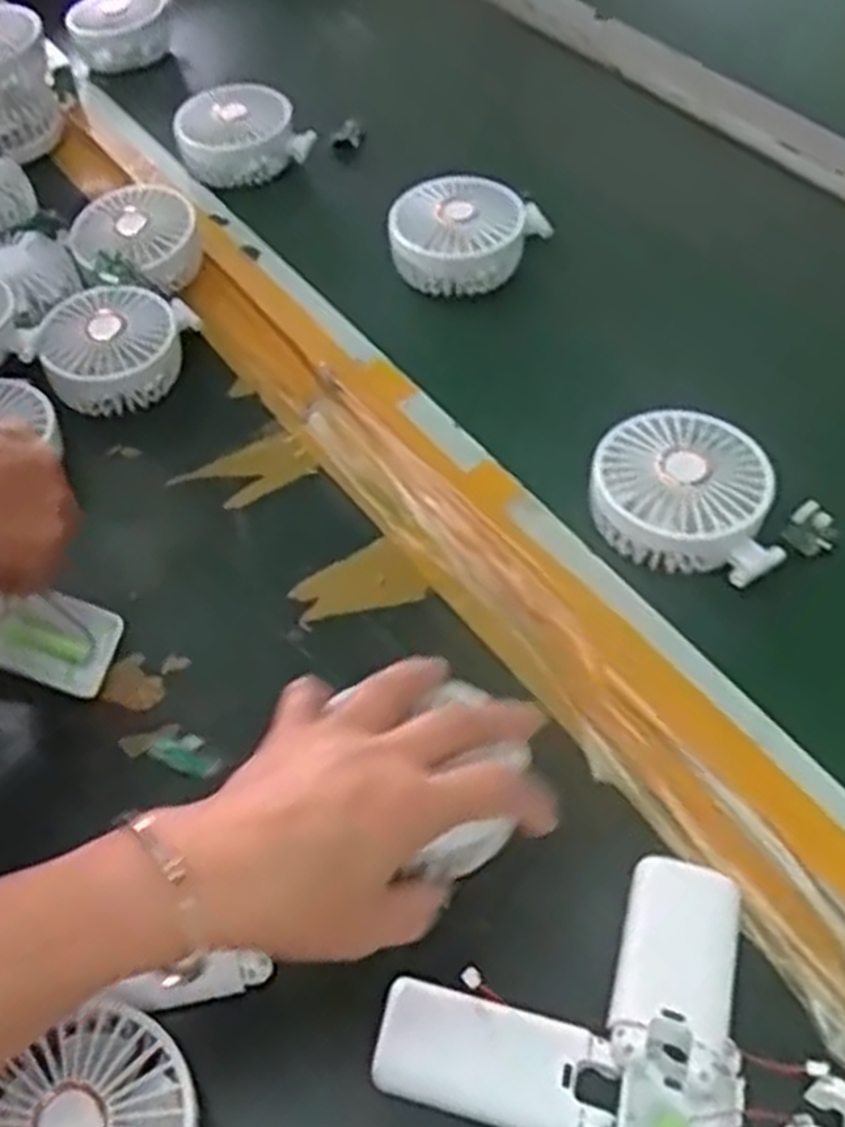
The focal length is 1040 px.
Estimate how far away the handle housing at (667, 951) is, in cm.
42.1
